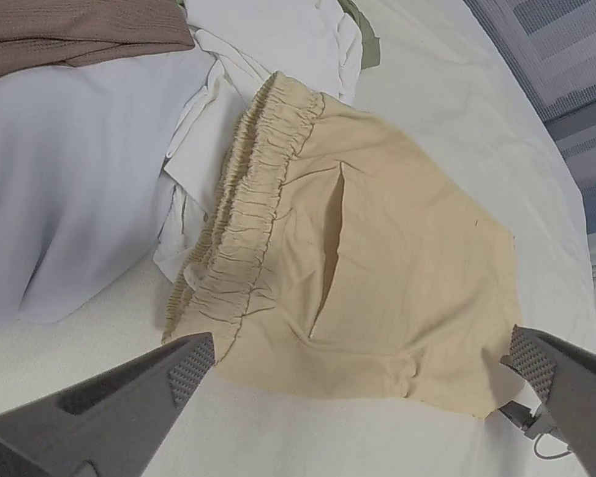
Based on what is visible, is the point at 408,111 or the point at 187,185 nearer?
the point at 187,185

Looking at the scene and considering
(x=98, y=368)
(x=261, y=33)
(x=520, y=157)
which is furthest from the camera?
(x=520, y=157)

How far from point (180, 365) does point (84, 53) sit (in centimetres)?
18.6

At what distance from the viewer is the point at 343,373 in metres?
0.23

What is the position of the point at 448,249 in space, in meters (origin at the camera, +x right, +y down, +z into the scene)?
(0.156, 0.016, 0.310)

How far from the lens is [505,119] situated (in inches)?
22.18

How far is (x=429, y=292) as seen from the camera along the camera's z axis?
286 millimetres

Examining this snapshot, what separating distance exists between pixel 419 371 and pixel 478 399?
0.12 metres

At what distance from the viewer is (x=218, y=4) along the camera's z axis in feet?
0.65

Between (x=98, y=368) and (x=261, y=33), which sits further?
(x=261, y=33)

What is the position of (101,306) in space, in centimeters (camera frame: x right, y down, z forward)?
(-11.5, 4.2, 17.6)

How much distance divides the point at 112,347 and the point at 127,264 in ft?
0.16

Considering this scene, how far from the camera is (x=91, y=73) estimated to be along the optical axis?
6.48 inches

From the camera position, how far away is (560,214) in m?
0.66

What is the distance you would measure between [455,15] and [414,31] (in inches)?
12.20

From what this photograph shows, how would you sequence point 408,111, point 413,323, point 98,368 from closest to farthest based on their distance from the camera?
point 98,368 → point 413,323 → point 408,111

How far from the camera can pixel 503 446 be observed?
0.35m

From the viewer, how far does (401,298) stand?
0.26 metres

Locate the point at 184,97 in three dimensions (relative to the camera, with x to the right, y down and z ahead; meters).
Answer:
(-0.076, -0.087, 0.187)

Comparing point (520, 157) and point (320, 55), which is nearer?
point (320, 55)

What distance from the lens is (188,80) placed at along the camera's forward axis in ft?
0.62

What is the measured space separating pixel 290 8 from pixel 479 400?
0.45m

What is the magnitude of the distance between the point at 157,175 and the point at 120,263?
2.20 inches
